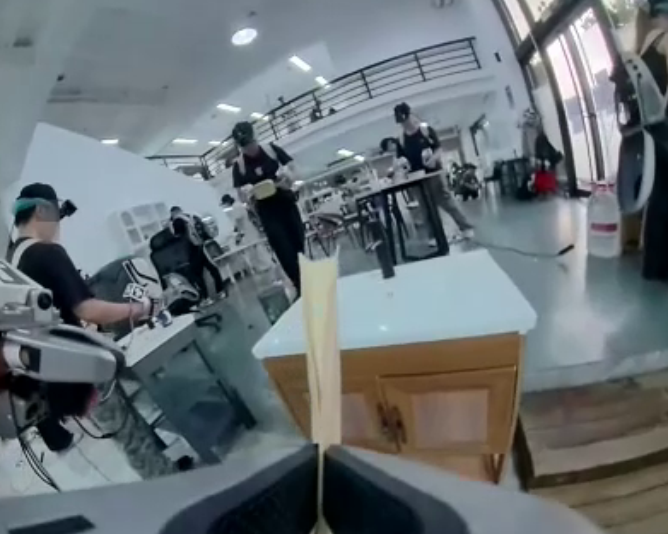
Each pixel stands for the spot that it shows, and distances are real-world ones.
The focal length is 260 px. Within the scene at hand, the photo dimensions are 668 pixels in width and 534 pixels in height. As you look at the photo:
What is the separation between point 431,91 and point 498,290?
5919mm

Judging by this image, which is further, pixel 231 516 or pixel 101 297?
pixel 101 297

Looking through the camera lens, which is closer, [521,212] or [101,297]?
[101,297]

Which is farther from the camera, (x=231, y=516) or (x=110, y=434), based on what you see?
(x=110, y=434)

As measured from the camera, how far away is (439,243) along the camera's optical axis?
202.5 centimetres

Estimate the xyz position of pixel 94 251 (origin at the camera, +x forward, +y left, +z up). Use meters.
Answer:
(2.744, 3.196, 0.349)

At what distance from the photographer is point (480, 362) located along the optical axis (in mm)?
419

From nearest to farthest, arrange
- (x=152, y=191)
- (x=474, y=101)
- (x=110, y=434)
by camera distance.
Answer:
1. (x=110, y=434)
2. (x=152, y=191)
3. (x=474, y=101)

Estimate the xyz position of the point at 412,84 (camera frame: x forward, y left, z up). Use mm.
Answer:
(4827, -1593, 3806)

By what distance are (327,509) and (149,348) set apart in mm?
1228

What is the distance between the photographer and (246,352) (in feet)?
6.09

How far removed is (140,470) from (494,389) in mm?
1449

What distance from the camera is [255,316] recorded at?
2502 millimetres

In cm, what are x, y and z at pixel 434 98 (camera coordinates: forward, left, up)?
(482.8, -203.7, 353.1)

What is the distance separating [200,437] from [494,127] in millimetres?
6273

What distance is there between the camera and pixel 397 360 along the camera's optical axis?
18.68 inches

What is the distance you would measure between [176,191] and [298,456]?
554.1cm

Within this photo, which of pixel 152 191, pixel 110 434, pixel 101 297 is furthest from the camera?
pixel 152 191

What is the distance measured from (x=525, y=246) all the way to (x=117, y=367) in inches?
103.51

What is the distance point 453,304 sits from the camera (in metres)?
0.52

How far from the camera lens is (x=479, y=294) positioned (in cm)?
51.8

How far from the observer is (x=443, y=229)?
207.7 cm

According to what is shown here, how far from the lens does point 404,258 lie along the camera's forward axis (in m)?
2.50
